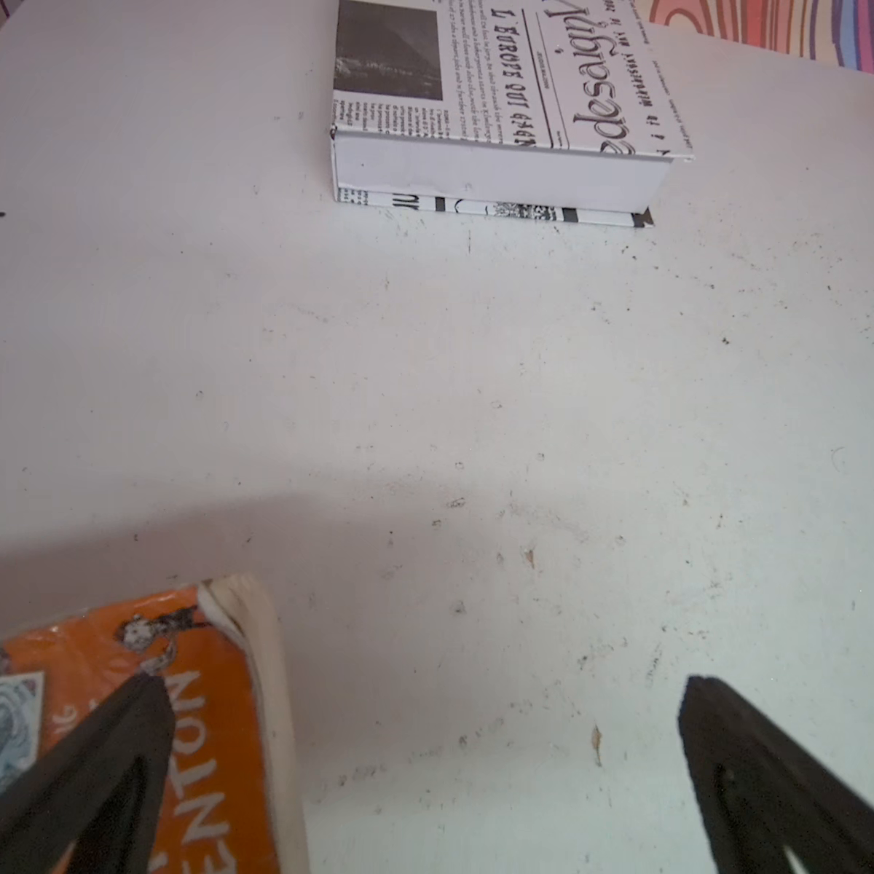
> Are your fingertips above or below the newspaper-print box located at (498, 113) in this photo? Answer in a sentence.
The fingertips appear below the newspaper-print box located at (498, 113) in the photo.
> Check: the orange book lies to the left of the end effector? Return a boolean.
true
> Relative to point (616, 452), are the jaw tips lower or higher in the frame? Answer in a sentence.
In the frame, the jaw tips appear lower than point (616, 452).
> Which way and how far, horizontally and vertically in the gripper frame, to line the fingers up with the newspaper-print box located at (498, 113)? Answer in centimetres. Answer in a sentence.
Go 2.2 centimetres right and 10.9 centimetres up.
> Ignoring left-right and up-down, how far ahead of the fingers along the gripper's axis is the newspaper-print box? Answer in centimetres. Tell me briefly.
Roughly 21.5 centimetres ahead of the tips.
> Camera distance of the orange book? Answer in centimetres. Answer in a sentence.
That's 9.6 centimetres.
